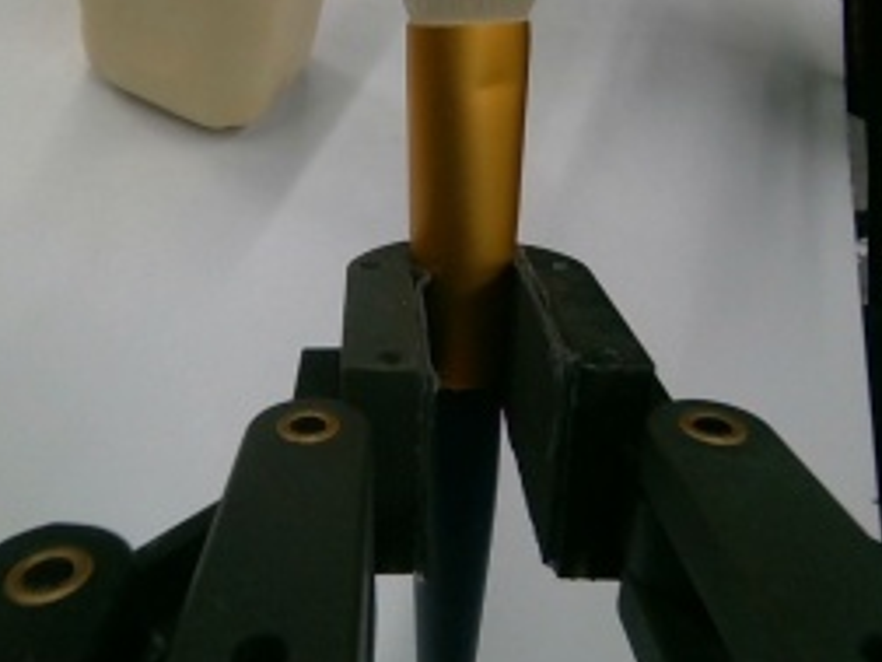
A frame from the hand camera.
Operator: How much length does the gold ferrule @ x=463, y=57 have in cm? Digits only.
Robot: 4.2
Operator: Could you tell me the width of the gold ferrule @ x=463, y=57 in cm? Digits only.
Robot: 1.2
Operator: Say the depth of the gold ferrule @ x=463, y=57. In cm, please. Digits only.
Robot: 8.2
